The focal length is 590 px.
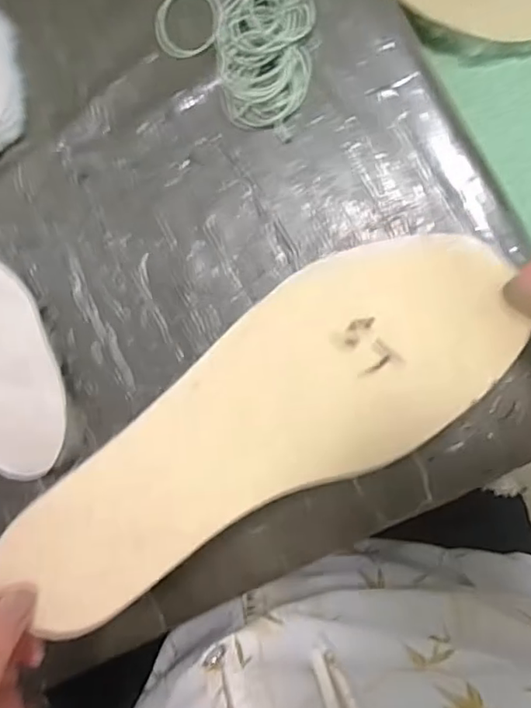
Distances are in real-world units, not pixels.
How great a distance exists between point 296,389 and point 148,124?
0.683 feet

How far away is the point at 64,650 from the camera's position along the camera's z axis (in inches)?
14.62

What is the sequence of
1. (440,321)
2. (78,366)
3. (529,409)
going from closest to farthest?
1. (440,321)
2. (529,409)
3. (78,366)

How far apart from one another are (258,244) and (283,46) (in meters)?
0.117

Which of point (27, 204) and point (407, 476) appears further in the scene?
point (27, 204)

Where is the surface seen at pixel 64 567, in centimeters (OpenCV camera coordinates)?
(-9.4, 9.9, 26.9)

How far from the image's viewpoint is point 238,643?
0.277 metres

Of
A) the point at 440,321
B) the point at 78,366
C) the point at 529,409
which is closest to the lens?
the point at 440,321

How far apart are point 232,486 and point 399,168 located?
0.210 metres

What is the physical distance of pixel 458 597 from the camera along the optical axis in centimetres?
32.6

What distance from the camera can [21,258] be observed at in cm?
38.0

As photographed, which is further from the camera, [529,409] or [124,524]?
[529,409]

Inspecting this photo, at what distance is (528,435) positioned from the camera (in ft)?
1.101

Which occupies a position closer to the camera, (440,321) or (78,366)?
(440,321)

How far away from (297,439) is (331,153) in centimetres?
17.9

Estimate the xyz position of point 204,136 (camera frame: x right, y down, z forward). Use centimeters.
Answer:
(-3.8, -13.6, 36.5)

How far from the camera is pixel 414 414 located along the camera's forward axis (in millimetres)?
274

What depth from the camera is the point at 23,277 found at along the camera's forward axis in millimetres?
378

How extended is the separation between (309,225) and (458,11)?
0.523 feet

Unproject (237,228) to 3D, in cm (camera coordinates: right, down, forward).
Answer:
(-1.7, -7.8, 36.2)

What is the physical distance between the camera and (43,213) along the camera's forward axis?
1.249 feet

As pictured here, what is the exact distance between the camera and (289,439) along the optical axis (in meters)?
0.279

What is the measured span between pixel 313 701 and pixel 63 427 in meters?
0.209
